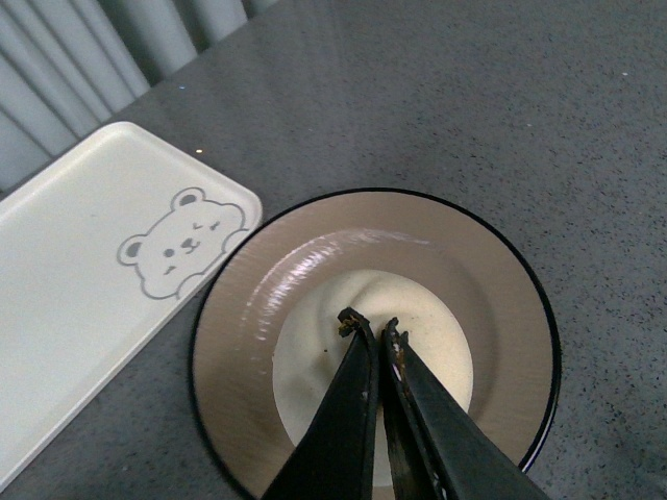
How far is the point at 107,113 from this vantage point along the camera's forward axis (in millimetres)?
505

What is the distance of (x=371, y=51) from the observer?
0.484 meters

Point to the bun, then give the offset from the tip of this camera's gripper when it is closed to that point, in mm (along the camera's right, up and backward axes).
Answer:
[307, 358], offset (-16, -6, -11)

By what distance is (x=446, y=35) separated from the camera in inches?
18.79

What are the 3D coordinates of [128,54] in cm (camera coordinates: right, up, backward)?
(-24.2, 23.9, -48.8)

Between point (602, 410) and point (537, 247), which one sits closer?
point (602, 410)

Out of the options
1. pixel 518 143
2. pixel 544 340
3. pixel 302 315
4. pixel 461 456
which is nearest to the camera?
pixel 461 456

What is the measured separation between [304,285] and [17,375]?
0.240 metres

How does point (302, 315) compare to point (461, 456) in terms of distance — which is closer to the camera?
point (461, 456)

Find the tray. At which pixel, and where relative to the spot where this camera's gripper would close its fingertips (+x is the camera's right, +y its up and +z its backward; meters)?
(74,302), offset (-0.231, -0.019, -0.252)

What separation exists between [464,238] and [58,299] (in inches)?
13.43

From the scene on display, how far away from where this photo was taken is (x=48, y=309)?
0.355 m

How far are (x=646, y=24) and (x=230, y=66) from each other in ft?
1.525

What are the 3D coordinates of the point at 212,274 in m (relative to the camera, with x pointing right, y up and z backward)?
(-0.100, -0.015, -0.342)

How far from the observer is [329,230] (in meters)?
0.308

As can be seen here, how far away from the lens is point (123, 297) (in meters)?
0.347

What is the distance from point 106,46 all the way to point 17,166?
0.560 ft

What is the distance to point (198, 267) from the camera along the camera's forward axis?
35.2 centimetres

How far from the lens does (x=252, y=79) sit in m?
0.498
